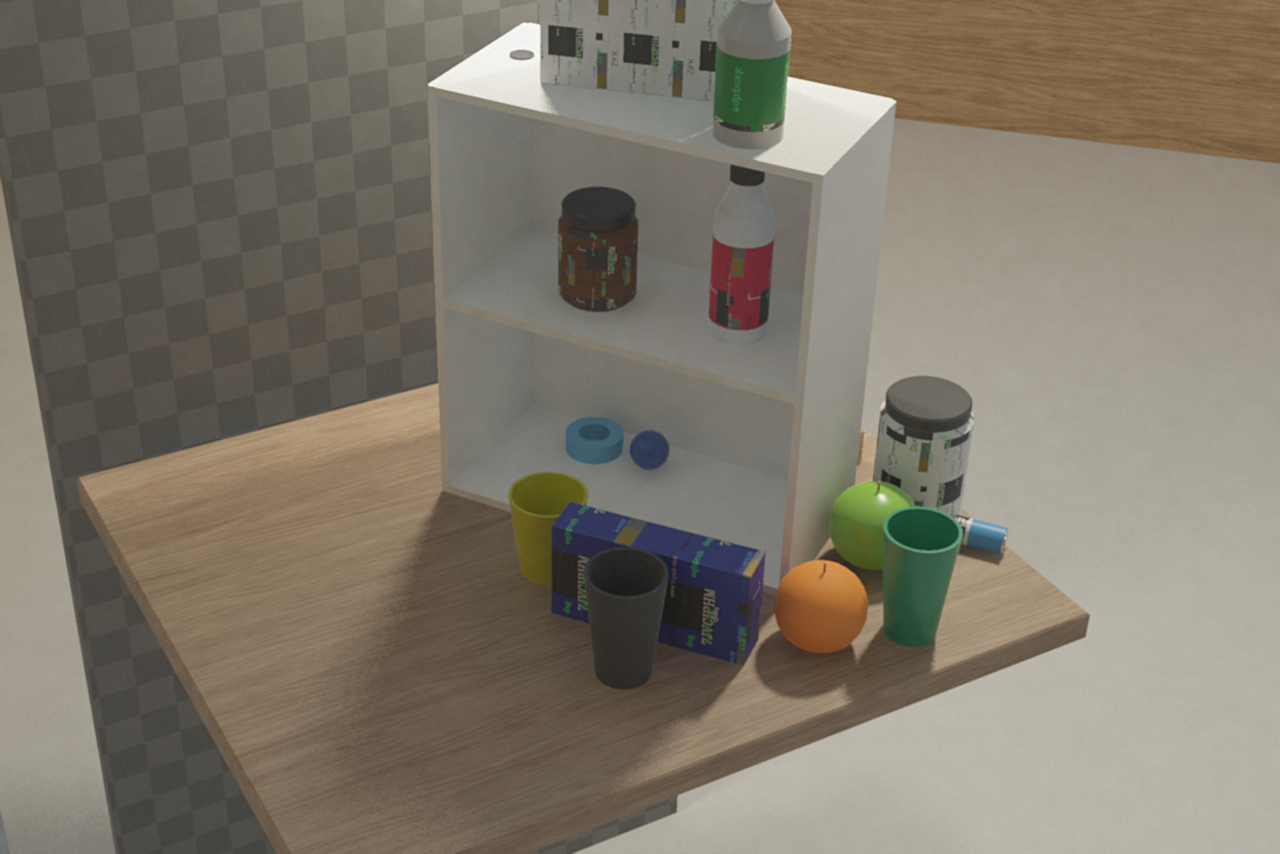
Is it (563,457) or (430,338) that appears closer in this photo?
(563,457)

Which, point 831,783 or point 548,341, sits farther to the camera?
point 831,783

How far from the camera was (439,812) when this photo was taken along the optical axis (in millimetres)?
1483

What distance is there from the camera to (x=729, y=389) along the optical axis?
1.849 metres

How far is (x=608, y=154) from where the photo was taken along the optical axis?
5.841 feet

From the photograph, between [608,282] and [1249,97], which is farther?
[1249,97]

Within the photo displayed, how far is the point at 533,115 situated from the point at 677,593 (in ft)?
1.390

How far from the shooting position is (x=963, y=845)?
2.637 meters

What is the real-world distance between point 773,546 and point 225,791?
0.823 m

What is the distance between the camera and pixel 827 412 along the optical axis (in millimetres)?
1683

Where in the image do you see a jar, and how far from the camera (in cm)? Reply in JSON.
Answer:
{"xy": [597, 249], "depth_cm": 168.0}

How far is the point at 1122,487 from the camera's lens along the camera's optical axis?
3394 millimetres

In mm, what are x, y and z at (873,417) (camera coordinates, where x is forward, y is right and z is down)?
(3568, 439, -18)

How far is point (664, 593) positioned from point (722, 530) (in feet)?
0.763

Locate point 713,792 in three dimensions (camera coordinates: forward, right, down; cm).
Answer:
(271.2, 10.5, 52.3)

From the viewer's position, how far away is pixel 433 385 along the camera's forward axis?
79.41 inches

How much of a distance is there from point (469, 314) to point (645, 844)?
1.135m

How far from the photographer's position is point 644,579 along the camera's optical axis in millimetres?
1610
